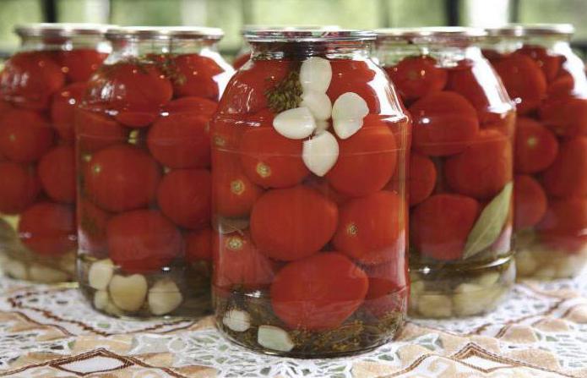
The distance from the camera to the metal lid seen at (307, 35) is 93.7cm.
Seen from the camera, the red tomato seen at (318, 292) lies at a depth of 94.7cm.
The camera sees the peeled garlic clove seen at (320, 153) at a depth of 92.9cm.
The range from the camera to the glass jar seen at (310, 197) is 93.6cm.
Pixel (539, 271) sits 117.3cm from the camera.
